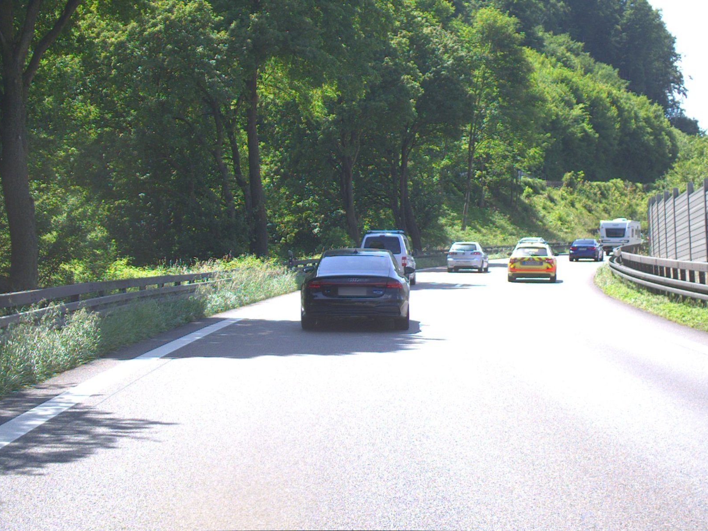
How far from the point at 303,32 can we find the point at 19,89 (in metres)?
25.7

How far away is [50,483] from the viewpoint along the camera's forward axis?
31.1 ft

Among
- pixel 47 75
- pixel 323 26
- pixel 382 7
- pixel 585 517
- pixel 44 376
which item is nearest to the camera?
pixel 585 517

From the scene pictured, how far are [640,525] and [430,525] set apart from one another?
1180 millimetres

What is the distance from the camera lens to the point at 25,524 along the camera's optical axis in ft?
26.4

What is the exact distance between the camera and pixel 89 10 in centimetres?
3037

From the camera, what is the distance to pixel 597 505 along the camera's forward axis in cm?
904

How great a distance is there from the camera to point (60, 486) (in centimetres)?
946

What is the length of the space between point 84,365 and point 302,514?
33.4ft

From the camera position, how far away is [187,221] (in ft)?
183

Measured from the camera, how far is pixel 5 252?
3383cm

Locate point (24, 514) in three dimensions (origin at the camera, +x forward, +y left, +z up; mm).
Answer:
(8434, 1840, -1381)

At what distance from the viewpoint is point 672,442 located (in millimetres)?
11915

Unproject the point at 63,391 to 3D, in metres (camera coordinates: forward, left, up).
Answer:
(15.54, 2.98, -1.29)

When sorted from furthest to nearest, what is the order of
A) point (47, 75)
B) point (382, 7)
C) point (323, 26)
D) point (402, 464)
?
point (382, 7) → point (323, 26) → point (47, 75) → point (402, 464)

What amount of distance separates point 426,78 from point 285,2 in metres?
24.9

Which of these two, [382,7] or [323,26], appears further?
[382,7]

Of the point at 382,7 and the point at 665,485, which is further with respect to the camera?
the point at 382,7

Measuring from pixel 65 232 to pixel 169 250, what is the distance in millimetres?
20439

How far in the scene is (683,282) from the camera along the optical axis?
35.0 m

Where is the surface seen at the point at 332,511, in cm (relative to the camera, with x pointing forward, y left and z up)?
(860, 12, -139)

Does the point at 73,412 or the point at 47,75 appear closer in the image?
the point at 73,412

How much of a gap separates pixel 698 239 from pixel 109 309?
93.9 feet
